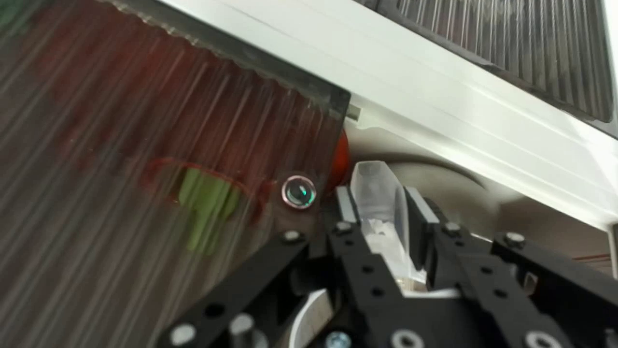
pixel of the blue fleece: no blue fleece visible
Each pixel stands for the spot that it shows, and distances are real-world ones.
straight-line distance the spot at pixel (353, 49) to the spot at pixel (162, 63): 9.3 cm
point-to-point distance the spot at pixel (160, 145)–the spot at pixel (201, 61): 4.6 cm
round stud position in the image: (298, 192)
